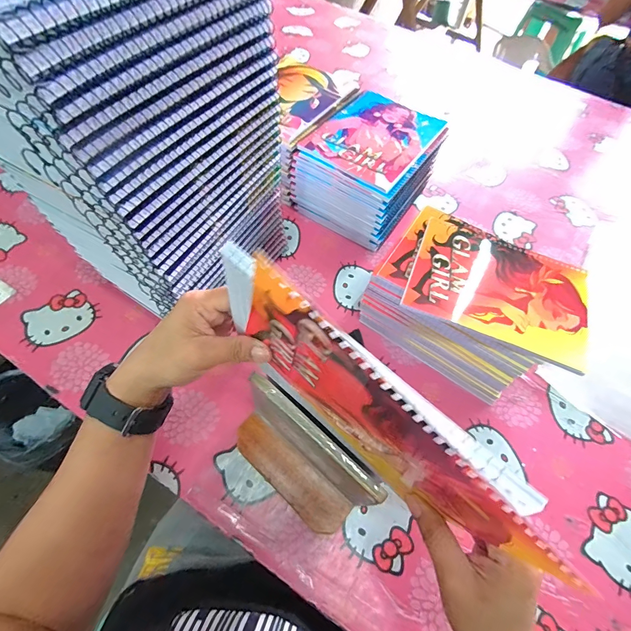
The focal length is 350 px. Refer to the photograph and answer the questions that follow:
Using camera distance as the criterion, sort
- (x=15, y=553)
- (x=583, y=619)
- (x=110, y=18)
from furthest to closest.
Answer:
(x=583, y=619) → (x=15, y=553) → (x=110, y=18)

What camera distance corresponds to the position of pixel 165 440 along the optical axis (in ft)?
1.274

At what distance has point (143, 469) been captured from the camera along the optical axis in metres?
0.290

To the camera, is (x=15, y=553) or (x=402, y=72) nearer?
(x=15, y=553)

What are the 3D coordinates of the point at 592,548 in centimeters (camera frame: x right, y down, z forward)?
(29.1, 24.4, 36.5)

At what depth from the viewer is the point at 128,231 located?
0.823 feet

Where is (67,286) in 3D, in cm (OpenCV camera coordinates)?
(-33.9, -4.0, 47.4)

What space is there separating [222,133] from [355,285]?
0.935ft

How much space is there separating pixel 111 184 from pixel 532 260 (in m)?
0.442

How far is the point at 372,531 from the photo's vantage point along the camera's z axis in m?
0.358

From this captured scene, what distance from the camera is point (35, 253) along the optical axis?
49.9 cm

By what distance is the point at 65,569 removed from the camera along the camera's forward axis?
0.256 m

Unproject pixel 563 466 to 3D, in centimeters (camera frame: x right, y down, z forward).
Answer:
(28.8, 17.5, 40.3)

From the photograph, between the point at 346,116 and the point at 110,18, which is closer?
the point at 110,18

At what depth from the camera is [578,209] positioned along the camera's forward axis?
2.098ft

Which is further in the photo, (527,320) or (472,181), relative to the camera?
(472,181)

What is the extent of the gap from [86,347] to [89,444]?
0.219 m

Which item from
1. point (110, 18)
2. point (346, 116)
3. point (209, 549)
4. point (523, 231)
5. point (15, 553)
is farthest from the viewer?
point (523, 231)

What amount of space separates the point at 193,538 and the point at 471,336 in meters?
0.414

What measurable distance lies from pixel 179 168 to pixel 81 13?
0.105 m

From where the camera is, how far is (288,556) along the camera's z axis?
34.5 centimetres

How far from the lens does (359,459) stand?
28.0cm

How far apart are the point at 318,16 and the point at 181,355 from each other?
1.163 metres
